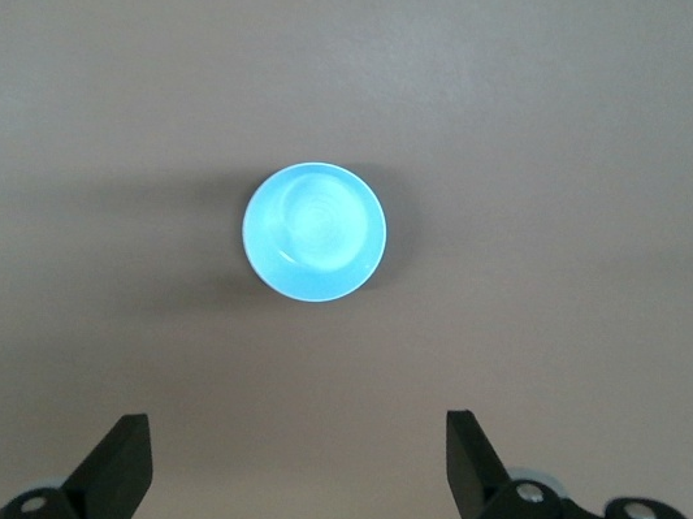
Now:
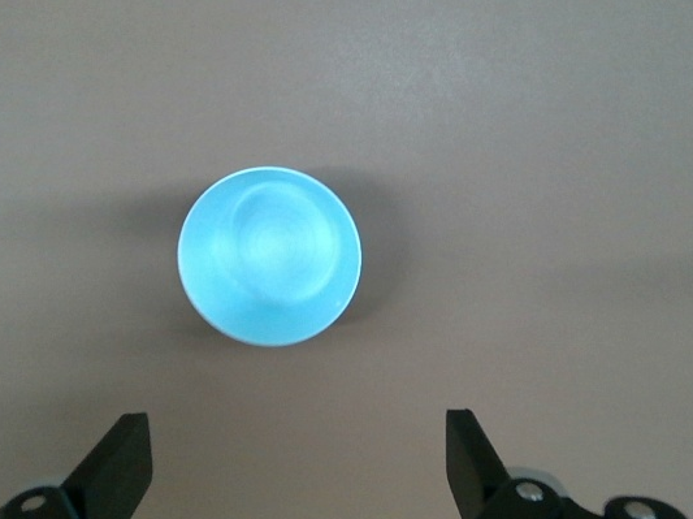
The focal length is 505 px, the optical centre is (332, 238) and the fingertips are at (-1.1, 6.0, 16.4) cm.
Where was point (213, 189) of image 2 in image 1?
[272, 179]
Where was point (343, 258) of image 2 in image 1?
[370, 237]
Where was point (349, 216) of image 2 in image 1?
[378, 203]
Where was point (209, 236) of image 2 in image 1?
[264, 215]
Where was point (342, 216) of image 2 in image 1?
[372, 203]
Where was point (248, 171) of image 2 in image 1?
[298, 165]
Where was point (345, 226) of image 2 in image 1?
[373, 211]
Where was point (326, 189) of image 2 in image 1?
[361, 181]
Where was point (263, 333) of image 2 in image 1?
[303, 292]
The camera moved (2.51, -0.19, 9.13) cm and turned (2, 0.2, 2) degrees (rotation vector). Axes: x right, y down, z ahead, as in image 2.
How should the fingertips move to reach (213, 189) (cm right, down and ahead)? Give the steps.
Match in image 1: (272, 179)
Lens distortion: small
With the camera's turn undone = (272, 179) rotated by (-2, -0.2, -2) degrees = (269, 199)
Shift in x = 269 - 213 = 56 px
Pixels from centre = 269 - 332 = -63 px
Depth = (focal length * move right - pixels from centre * move ahead) / shift = (505 * 2.51 - (-63) * 9.13) / 56 = (1267.55 - (-575.19)) / 56 = 1842.74 / 56 = 32.9 cm
Right of the camera = (x - centre x) * depth / focal length = (213 - 332) * 32.9 / 505 = -7.8 cm
Down from the camera = (y - centre y) * depth / focal length = (189 - 238) * 32.9 / 505 = -3.2 cm
Offset = (right, down, depth) - fingertips = (-7.8, -3.2, 32.9) - (-1.1, 6.0, 16.4) = (-6.7, -9.2, 16.5) cm
Between the fingers? no
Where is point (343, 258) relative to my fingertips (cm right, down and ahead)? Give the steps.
Match in image 1: (370, 237)
Lens distortion: small
With the camera's turn undone = (370, 237) rotated by (-2, -0.2, -2) degrees = (368, 253)
Shift in x = 368 - 343 = 25 px
Pixels from centre = 368 - 332 = 36 px
Depth = (focal length * move right - pixels from centre * move ahead) / shift = (505 * 2.51 - 36 * 9.13) / 25 = (1267.55 - 328.68) / 25 = 938.87 / 25 = 37.6 cm
Right of the camera = (x - centre x) * depth / focal length = (343 - 332) * 37.6 / 505 = 0.8 cm
Down from the camera = (y - centre y) * depth / focal length = (258 - 238) * 37.6 / 505 = 1.5 cm
Offset = (right, down, depth) - fingertips = (0.8, 1.5, 37.6) - (-1.1, 6.0, 16.4) = (1.9, -4.5, 21.2) cm
Between the fingers? no
